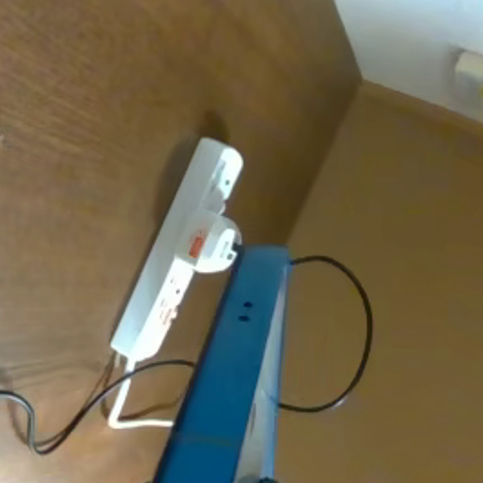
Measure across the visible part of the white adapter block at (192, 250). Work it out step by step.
True span ≈ 20.4 cm
Opposite edges: (144, 359), (237, 153)
Span in pixels = √((237 − 144)² + (359 − 153)²) = 226 px
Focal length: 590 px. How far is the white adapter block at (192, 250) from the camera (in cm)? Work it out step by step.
Depth = focal length × true span ÷ span in pixels = 590 × 20.4 ÷ 226 = 53.3 cm
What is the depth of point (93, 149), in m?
0.381
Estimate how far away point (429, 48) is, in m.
0.626
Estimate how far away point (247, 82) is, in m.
0.528
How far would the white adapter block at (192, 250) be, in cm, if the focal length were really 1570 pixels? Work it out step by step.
Depth = focal length × true span ÷ span in pixels = 1570 × 20.4 ÷ 226 = 141.7 cm
